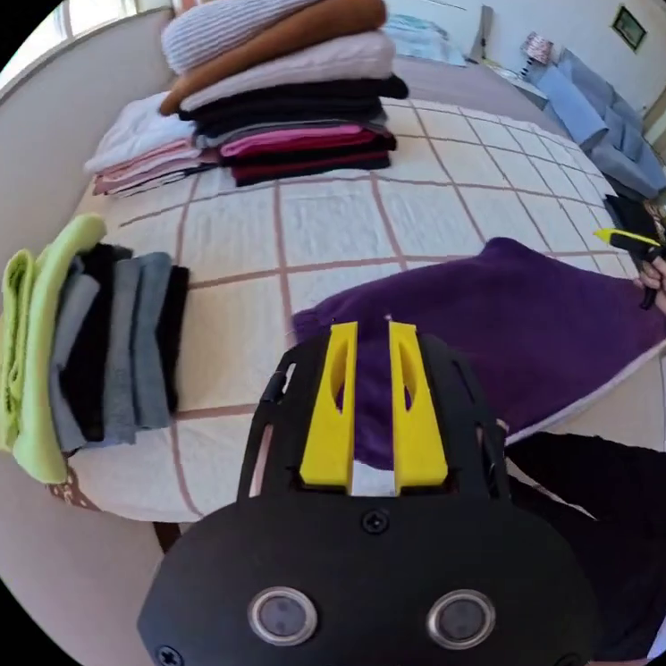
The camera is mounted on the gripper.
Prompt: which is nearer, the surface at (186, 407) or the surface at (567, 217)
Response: The surface at (186, 407).

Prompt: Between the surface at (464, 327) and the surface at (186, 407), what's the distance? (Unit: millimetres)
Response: 463 mm.

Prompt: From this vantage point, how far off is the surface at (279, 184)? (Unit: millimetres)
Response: 487 mm.

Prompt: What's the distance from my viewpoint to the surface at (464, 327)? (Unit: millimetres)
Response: 363 mm.

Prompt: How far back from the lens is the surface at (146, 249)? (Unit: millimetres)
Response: 445 mm.

